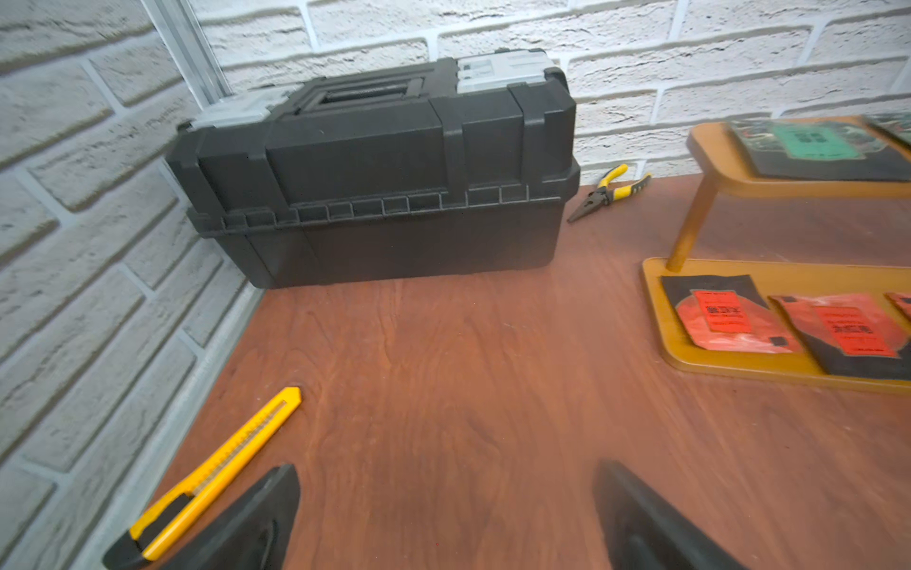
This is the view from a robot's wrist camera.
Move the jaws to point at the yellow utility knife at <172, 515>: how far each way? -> To line the gripper up with the yellow utility knife at <172, 515>, it should move 225 mm left and 179 mm down.
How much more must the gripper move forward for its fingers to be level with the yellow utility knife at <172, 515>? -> Along the gripper's pointing direction, the yellow utility knife at <172, 515> lies ahead of the fingertips by 93 mm.
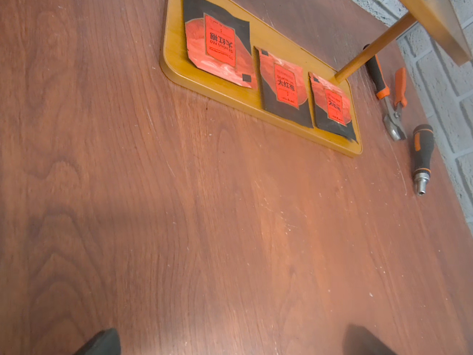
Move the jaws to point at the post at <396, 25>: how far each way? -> To line the gripper up with the post at <396, 25>, it should move 206 mm right and 132 mm up.
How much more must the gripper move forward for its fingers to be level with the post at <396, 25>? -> Along the gripper's pointing direction, the post at <396, 25> lies ahead of the fingertips by 303 mm.
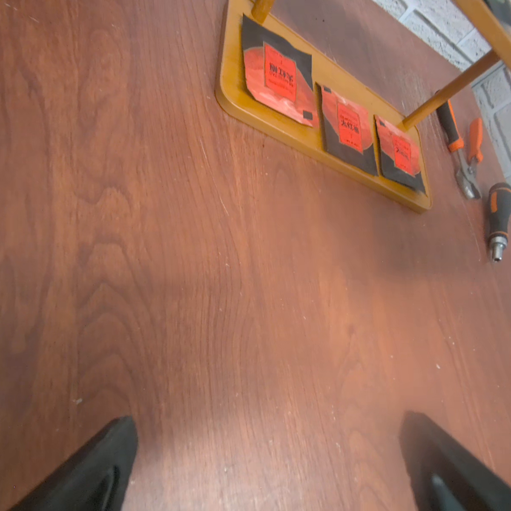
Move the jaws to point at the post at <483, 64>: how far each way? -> To line the gripper up with the post at <483, 64>, it should move 235 mm right and 129 mm up.
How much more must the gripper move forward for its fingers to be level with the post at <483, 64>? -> Along the gripper's pointing direction, the post at <483, 64> lies ahead of the fingertips by 312 mm.
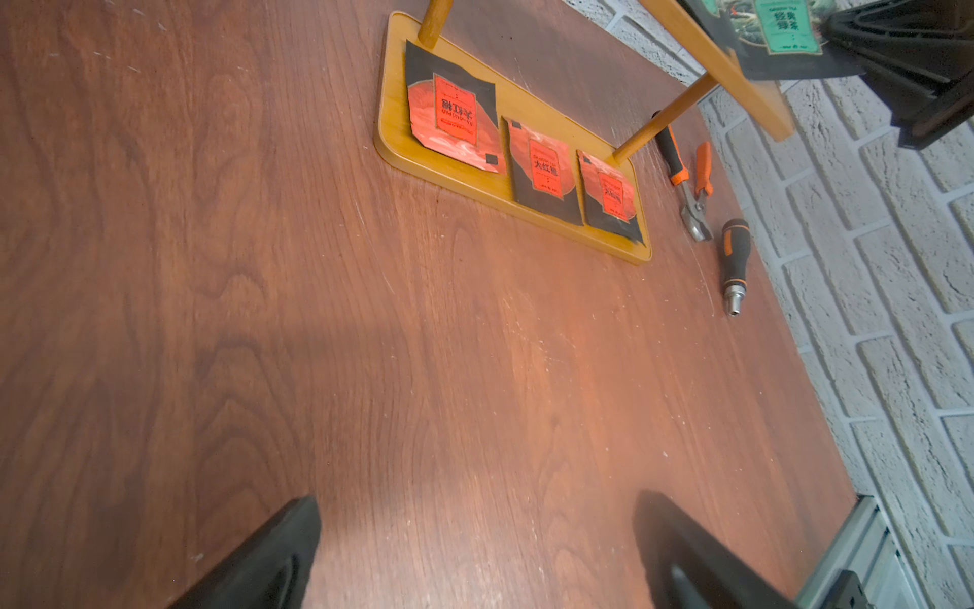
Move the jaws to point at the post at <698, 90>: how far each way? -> To line the gripper up with the post at <698, 90>, it should move 202 mm right and 119 mm up.
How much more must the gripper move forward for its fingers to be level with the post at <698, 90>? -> Along the gripper's pointing direction, the post at <698, 90> lies ahead of the fingertips by 306 mm.
